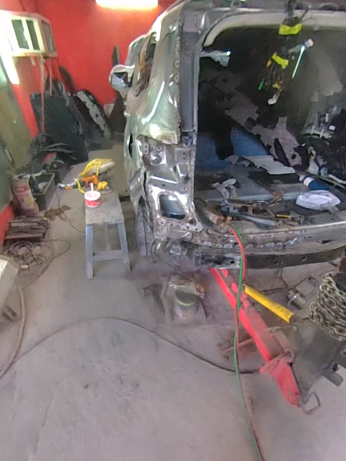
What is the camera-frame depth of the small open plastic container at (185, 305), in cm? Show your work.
Edges: (185, 292), (185, 321)
Physical size across the line of sight ≈ 20.8 cm
Size in pixels = 321 - 292 = 29 px
Focal length ≈ 220 px
Distance from the camera = focal length × physical size / size in pixels = 220 × 20.8 / 29 = 157.8 cm
